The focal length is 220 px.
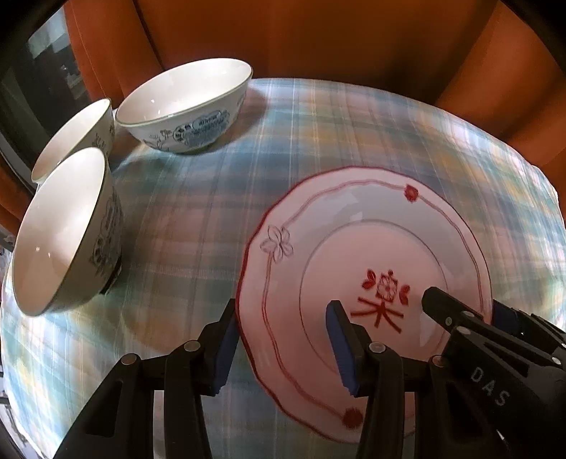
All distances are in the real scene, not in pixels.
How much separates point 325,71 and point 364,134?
13.5 cm

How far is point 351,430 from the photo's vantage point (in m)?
0.066

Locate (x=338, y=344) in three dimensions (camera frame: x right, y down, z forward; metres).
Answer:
(0.025, 0.050, 0.085)

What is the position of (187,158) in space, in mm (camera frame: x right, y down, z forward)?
(-91, -70, 191)

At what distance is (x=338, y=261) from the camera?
132 mm

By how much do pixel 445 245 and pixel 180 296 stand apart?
0.191m

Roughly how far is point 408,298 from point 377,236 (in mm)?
48

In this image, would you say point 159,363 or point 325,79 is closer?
point 159,363

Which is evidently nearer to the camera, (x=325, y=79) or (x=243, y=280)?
(x=243, y=280)

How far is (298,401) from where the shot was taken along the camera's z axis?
0.248ft

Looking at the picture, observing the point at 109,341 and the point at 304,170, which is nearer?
the point at 109,341

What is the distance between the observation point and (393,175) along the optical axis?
13.9 cm

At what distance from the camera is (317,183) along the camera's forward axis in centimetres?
13.1

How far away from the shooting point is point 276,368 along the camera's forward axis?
0.084 meters

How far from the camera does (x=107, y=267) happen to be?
10.3 centimetres

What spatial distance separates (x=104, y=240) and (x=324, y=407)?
144mm

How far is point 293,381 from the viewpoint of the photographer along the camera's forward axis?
0.083m
